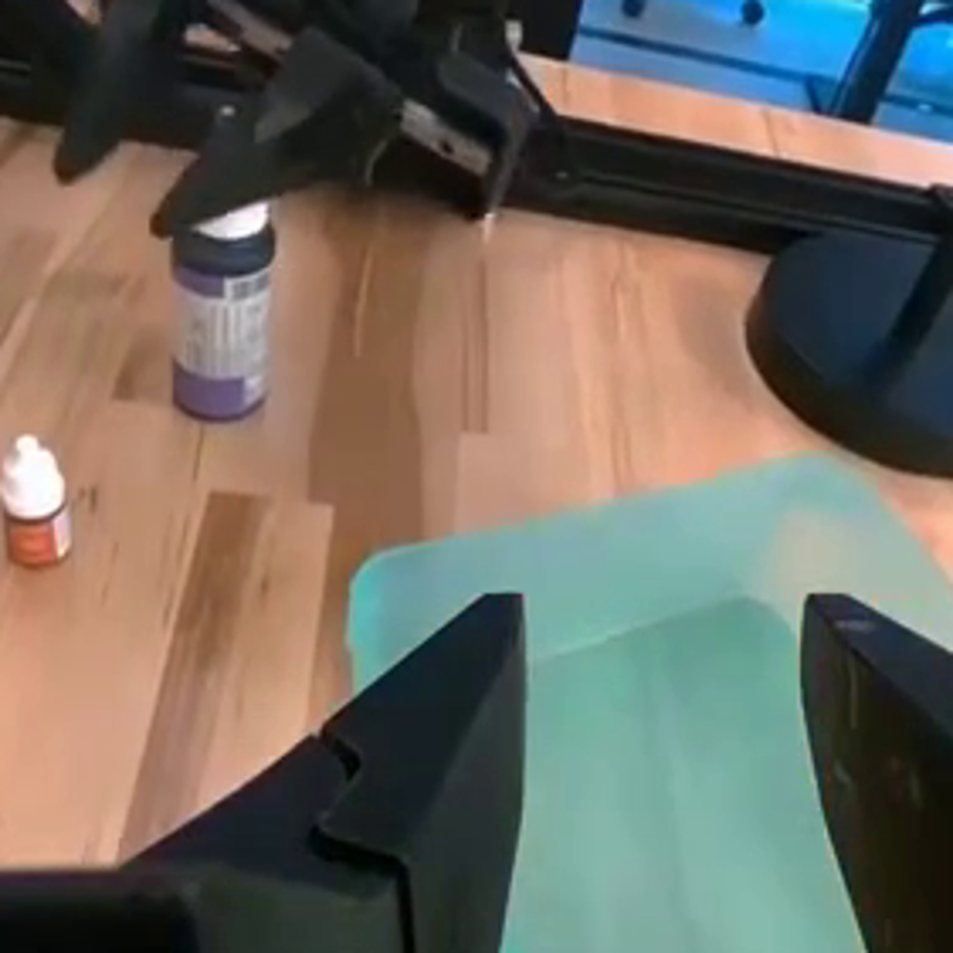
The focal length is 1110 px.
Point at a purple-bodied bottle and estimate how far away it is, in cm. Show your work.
Pixel: (222, 310)
Edge pixels: (178, 312), (269, 312)
Size in the image = 269 - 178 = 91 px
Physical size ≈ 3.1 cm
Distance = focal length * physical size / size in the image = 1110 * 3.1 / 91 = 37.8 cm
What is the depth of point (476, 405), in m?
0.456
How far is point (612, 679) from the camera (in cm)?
37.3
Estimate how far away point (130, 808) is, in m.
0.303
